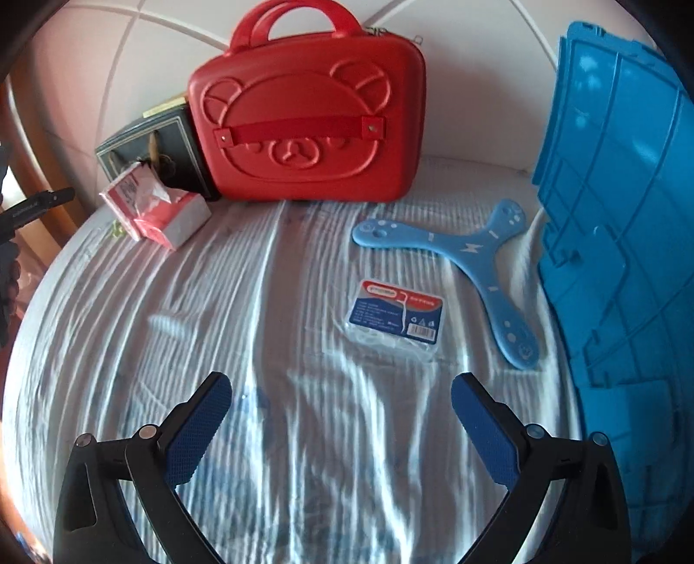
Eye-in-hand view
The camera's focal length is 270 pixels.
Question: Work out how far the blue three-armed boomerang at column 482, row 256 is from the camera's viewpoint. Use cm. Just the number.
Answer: 29.1

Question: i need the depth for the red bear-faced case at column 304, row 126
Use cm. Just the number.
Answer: 25.9

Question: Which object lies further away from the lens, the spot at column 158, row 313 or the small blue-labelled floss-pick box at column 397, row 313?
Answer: spot at column 158, row 313

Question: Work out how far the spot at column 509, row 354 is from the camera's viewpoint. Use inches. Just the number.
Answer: 8.5

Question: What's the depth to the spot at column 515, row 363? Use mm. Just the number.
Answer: 211

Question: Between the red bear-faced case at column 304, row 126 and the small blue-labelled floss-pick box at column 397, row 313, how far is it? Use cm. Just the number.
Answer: 22.9

